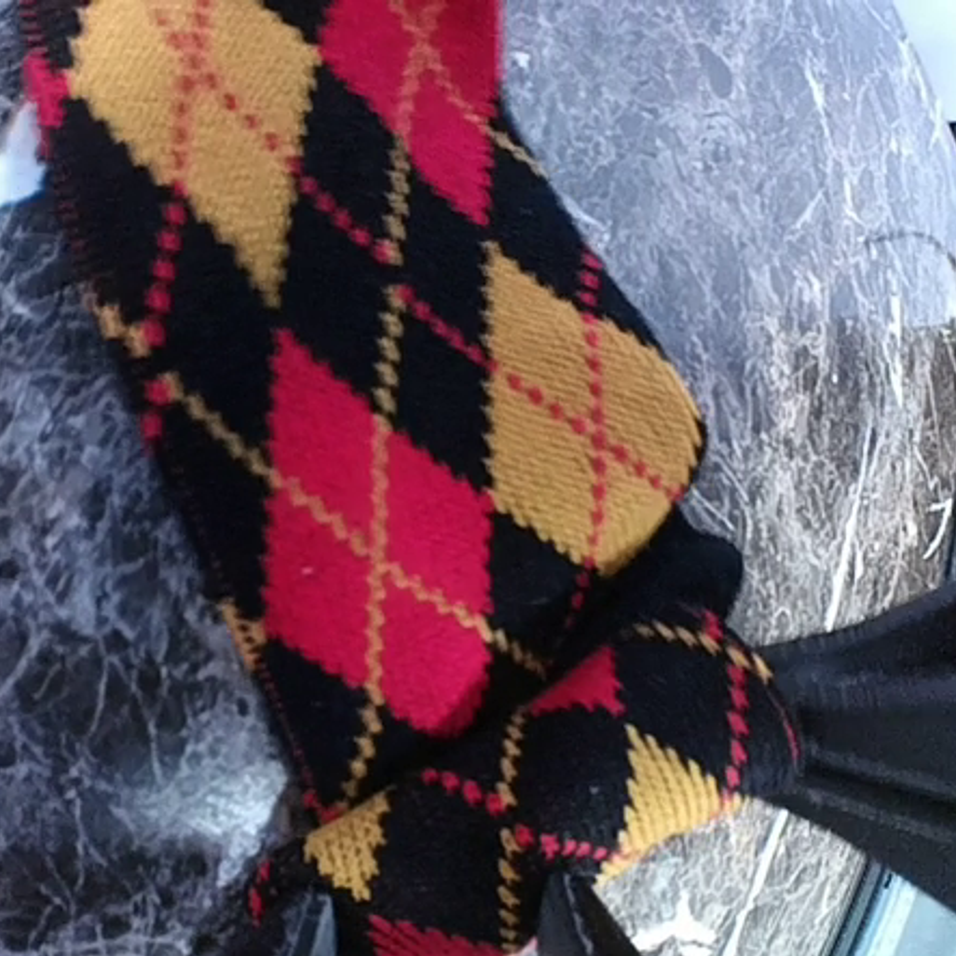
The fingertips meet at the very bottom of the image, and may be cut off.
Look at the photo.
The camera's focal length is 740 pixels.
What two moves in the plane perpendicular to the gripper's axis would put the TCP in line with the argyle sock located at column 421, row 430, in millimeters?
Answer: left by 2 and up by 57
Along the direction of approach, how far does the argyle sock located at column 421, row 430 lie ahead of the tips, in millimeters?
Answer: 34
